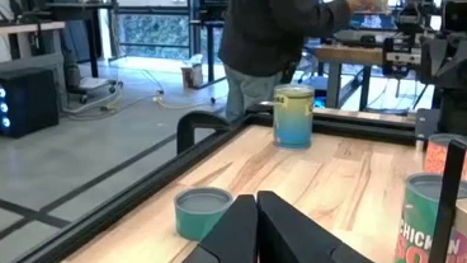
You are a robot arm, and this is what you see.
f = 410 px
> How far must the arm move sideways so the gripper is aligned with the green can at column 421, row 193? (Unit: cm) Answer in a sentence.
Measured sideways from the fingers, the position of the green can at column 421, row 193 is 16.9 cm right.
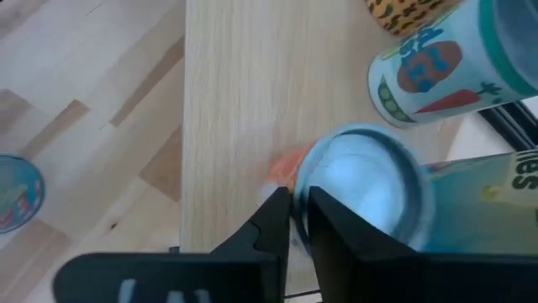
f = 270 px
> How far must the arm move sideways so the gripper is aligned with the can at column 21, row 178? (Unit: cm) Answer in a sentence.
Measured sideways from the fingers, the position of the can at column 21, row 178 is 20.4 cm left.
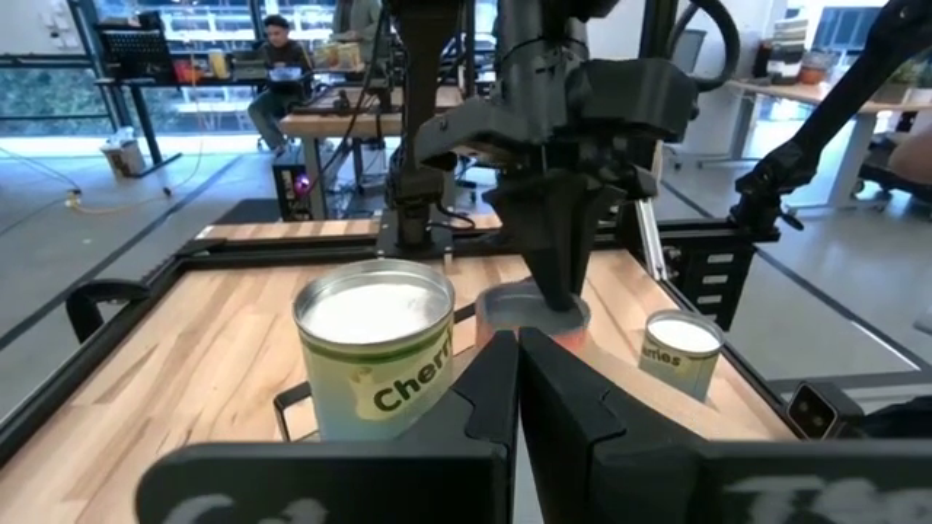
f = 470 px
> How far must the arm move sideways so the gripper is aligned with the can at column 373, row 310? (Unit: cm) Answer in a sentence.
Measured sideways from the fingers, the position of the can at column 373, row 310 is 5.1 cm left.
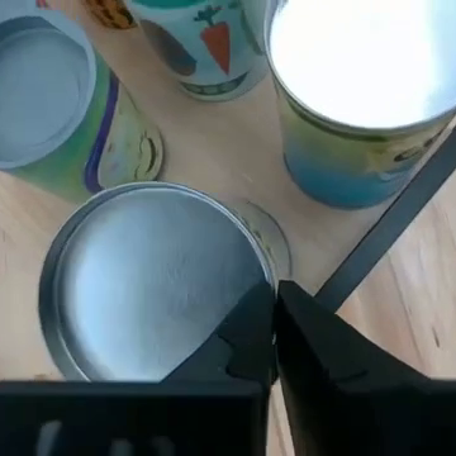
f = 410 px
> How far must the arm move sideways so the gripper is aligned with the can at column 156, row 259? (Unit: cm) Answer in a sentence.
Measured sideways from the fingers, the position of the can at column 156, row 259 is 3.4 cm left.
